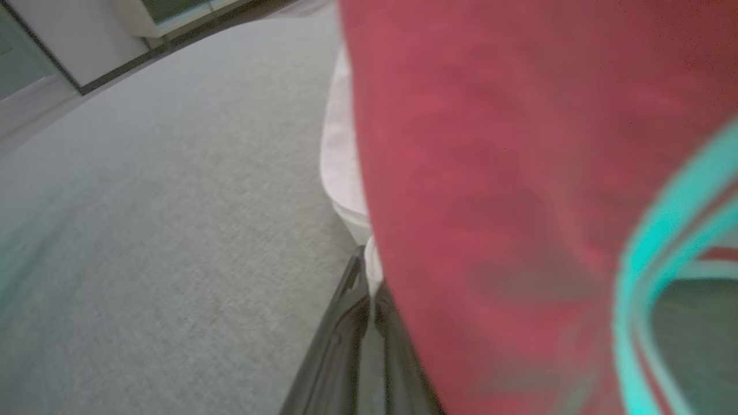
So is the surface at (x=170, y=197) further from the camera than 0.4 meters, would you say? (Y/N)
N
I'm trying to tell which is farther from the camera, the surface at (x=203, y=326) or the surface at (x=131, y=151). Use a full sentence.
Between the surface at (x=203, y=326) and the surface at (x=131, y=151), the greater distance from the camera belongs to the surface at (x=131, y=151).
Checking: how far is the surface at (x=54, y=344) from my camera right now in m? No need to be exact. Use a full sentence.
The camera's distance to the surface at (x=54, y=344) comes out to 0.13 meters.
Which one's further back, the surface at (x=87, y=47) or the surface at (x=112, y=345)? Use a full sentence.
Checking the surface at (x=87, y=47) against the surface at (x=112, y=345), the farther from the camera turns out to be the surface at (x=87, y=47).
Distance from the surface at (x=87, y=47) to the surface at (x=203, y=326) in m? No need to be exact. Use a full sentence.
Measured point to point, the surface at (x=203, y=326) and the surface at (x=87, y=47) are 2.22 meters apart.
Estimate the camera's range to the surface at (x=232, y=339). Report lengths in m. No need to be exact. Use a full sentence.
The camera is separated from the surface at (x=232, y=339) by 0.11 meters.
